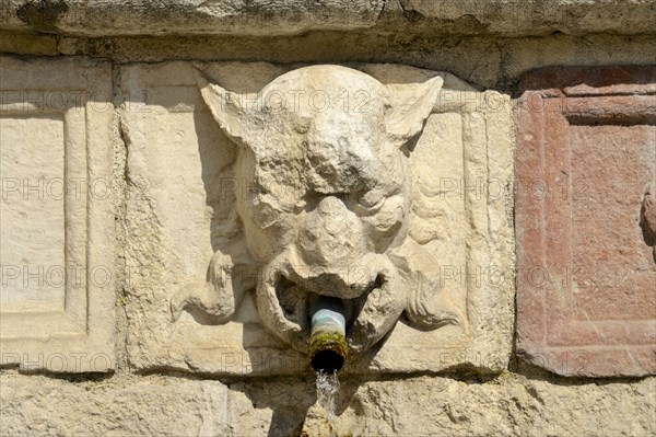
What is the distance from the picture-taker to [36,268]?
4.81m

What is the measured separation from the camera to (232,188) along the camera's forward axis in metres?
4.79

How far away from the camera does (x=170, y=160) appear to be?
481 cm

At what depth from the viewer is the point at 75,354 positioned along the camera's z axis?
15.6 ft

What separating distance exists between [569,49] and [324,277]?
0.88 metres

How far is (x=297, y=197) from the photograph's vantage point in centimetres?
452

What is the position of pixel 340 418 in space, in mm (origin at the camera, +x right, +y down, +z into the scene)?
(29, 466, 4865)

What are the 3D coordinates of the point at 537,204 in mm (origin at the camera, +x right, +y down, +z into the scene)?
(485, -33, 4844)

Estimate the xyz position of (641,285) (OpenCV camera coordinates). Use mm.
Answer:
(732, 156, 4886)

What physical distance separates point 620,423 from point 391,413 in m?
0.53

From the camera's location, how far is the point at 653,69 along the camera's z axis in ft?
16.1

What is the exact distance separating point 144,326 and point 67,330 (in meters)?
0.18

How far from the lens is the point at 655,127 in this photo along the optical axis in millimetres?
4921

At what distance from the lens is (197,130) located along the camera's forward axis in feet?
15.8

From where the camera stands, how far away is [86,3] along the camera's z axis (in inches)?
176

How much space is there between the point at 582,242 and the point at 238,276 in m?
0.81

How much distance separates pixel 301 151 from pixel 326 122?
0.28 ft

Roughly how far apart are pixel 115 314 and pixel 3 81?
59cm
